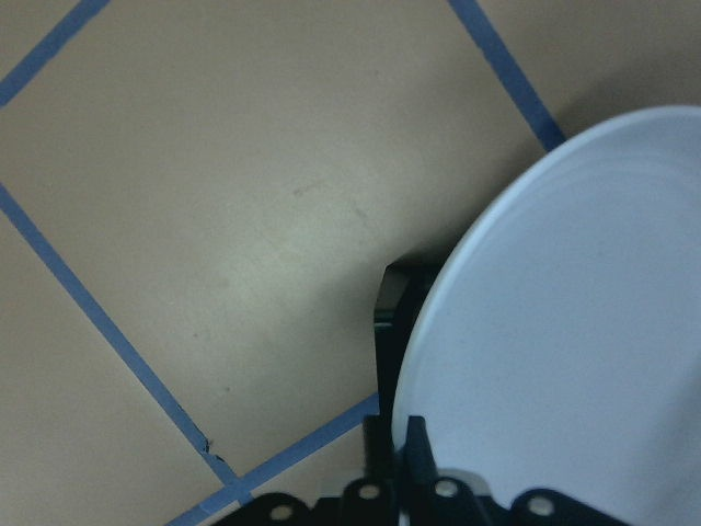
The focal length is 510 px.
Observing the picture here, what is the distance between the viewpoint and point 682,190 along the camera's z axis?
192 mm

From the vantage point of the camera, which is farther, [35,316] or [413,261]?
[35,316]

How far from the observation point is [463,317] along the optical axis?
18.8cm

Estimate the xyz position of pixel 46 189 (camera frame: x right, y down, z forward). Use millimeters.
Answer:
(-159, -37, 260)

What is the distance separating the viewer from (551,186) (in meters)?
0.180

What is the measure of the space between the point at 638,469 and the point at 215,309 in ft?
0.674

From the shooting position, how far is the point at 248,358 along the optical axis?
0.885ft

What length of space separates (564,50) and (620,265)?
0.308 feet

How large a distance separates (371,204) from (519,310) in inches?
3.38

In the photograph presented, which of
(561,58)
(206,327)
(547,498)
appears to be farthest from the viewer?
(206,327)

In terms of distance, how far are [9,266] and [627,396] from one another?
12.02 inches

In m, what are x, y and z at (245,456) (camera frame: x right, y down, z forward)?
(-0.063, 0.108, 0.284)

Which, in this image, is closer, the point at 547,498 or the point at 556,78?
the point at 547,498

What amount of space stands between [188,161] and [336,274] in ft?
0.295

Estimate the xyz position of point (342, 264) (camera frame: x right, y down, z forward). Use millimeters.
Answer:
(-9, 1, 252)

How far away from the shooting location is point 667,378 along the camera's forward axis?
0.673 ft

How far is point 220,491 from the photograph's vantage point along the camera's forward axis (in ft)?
0.944

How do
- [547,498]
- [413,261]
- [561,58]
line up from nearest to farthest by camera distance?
[547,498], [561,58], [413,261]

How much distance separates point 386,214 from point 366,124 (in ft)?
0.139

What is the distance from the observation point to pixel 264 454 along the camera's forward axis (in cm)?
28.2

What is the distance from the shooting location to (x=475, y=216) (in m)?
0.238

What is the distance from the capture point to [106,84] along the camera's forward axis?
24.3 cm
